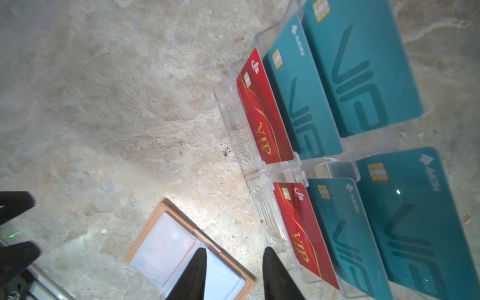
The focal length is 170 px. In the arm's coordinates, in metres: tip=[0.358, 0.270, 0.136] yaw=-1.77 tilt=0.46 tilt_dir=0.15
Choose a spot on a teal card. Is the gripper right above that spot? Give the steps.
Teal card: at (410, 210)
Where the gripper would land: (246, 200)
Gap right in the picture ≈ 0.100 m
Gap up in the picture ≈ 0.024 m, ignoring height (the point only appears below the landing spot because of the viewpoint)
Picture right, in the arm's axes = (cos(yaw), sin(yaw)) = (cos(-1.77), sin(-1.77)) = (-0.198, -0.980)
Picture up, in the arm's axes = (-sin(yaw), cos(yaw)) = (0.980, -0.198)
Move = gap right * picture right + gap up * picture up = 0.100 * (-0.198, -0.980) + 0.024 * (0.980, -0.198) = (0.004, -0.103) m
Target = tip + move = (0.358, 0.270) + (0.004, -0.103) = (0.362, 0.167) m
Distance to move = sqrt(0.004^2 + (-0.103)^2) = 0.103 m
Lined up (within 0.02 m)? 0.103 >= 0.02, so no
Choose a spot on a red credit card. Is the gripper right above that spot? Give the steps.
Red credit card: at (254, 89)
Where the gripper would land: (246, 200)
Gap right in the picture ≈ 0.012 m
Gap up in the picture ≈ 0.107 m
Picture right, in the arm's axes = (cos(yaw), sin(yaw)) = (cos(-1.77), sin(-1.77)) = (-0.198, -0.980)
Picture up, in the arm's axes = (-sin(yaw), cos(yaw)) = (0.980, -0.198)
Move = gap right * picture right + gap up * picture up = 0.012 * (-0.198, -0.980) + 0.107 * (0.980, -0.198) = (0.102, -0.033) m
Target = tip + move = (0.358, 0.270) + (0.102, -0.033) = (0.460, 0.237) m
Distance to move = sqrt(0.102^2 + (-0.033)^2) = 0.107 m
Lined up (within 0.02 m)? 0.107 >= 0.02, so no
